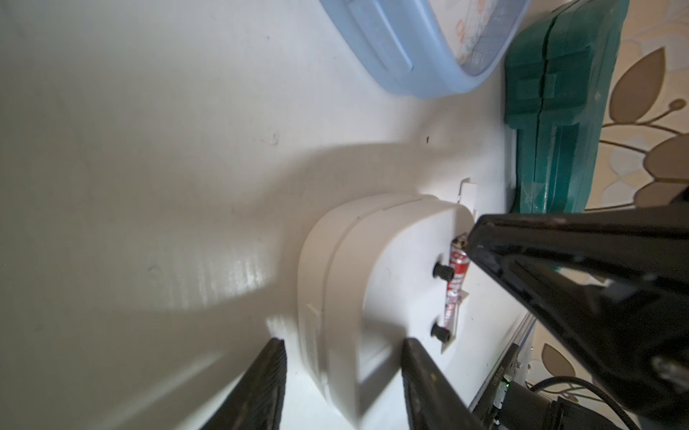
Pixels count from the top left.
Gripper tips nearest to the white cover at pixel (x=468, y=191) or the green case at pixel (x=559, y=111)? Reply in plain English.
closer: the white cover
